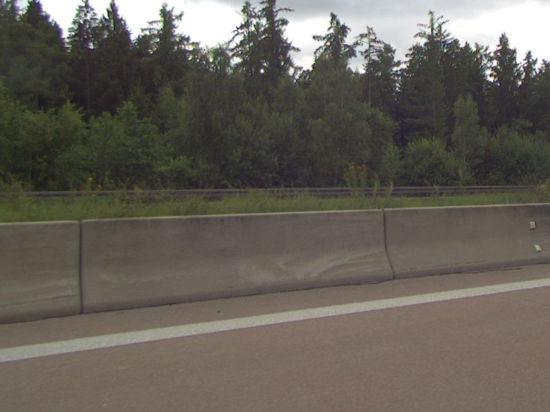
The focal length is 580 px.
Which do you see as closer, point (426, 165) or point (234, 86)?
point (234, 86)

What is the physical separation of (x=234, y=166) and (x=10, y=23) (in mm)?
43183

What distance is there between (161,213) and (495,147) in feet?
171

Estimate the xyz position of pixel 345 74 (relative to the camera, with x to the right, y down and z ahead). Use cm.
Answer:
(549, -986, 4453)

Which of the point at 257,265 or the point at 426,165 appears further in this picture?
the point at 426,165

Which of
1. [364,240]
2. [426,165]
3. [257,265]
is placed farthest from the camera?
[426,165]

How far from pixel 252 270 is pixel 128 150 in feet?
117

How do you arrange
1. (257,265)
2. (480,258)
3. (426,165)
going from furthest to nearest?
(426,165) → (480,258) → (257,265)

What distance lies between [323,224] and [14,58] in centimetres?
7270

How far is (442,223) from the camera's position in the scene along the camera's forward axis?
7635 millimetres

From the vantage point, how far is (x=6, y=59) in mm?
72275

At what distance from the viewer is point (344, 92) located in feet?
146

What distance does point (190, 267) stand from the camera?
6.21m

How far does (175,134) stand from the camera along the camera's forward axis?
44391mm

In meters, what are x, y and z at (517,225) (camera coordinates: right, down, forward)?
(3.51, 0.28, 8.20)

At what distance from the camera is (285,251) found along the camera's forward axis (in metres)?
6.66

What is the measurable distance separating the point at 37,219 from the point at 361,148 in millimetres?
39815

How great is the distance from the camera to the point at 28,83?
247 feet

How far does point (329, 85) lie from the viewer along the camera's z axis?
44.6 meters

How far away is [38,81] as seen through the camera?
7185cm

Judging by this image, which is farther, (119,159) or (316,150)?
(316,150)

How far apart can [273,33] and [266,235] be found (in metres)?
72.9

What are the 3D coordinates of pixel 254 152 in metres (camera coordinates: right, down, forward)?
(-1.39, -3.61, 40.82)
